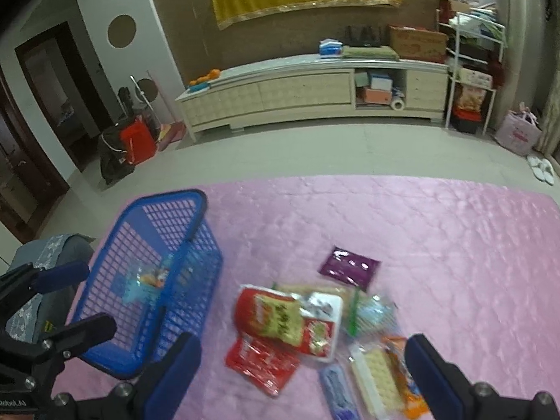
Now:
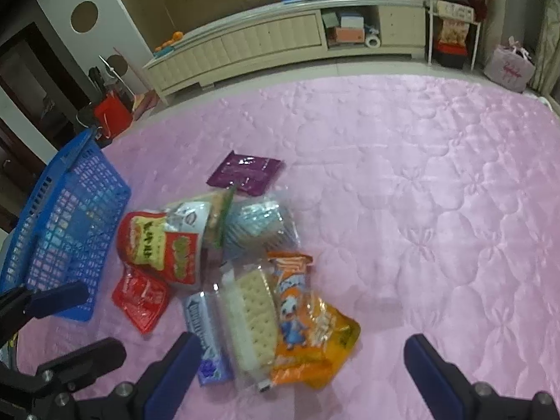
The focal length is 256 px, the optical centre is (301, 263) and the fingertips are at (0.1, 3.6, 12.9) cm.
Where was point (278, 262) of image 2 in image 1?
[393, 344]
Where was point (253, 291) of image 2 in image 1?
[377, 363]
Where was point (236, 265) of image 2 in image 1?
[360, 344]
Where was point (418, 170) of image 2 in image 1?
[467, 277]
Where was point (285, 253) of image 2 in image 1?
[395, 337]
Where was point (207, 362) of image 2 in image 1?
[348, 412]
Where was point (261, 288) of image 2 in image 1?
[383, 362]
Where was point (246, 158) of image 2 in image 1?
[346, 253]
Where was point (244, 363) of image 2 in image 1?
[375, 410]
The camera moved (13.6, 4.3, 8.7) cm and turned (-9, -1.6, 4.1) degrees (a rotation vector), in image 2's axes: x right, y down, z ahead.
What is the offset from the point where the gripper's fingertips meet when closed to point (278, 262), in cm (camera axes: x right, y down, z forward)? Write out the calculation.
Match in image 1: (393, 344)
Lens distortion: too large to triangulate
Estimated depth ~ 19.4 cm
Right of the camera = (x - centre x) * depth / focal length = (278 - 301) * 19.4 / 256 = -1.7 cm
Down from the camera = (y - centre y) * depth / focal length = (262 - 263) * 19.4 / 256 = -0.1 cm
Offset = (right, down, depth) - fingertips = (-1.7, -0.1, 19.4) - (0.1, 3.6, 12.9) = (-1.8, -3.7, 6.5) cm
Between the fingers? no
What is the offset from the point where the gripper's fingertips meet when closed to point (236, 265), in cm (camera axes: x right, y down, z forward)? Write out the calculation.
Match in image 1: (360, 344)
Lens distortion: small
With the camera's turn undone = (360, 344) rotated by (9, 1.6, -4.1) degrees = (369, 297)
Disparity in x = 369 - 236 = 133 px
Pixels from centre = 369 - 301 = 68 px
Depth = (focal length * move right - pixels from centre * move ahead) / disparity = (256 * 13.6 - 68 * 8.7) / 133 = (3481.6 - 591.6) / 133 = 2890 / 133 = 21.7 cm
Right of the camera ~ -5.7 cm
Down from the camera ~ 0.2 cm
Offset = (right, down, depth) - fingertips = (-5.7, 0.2, 21.7) - (0.1, 3.6, 12.9) = (-5.8, -3.4, 8.8) cm
Between the fingers? no
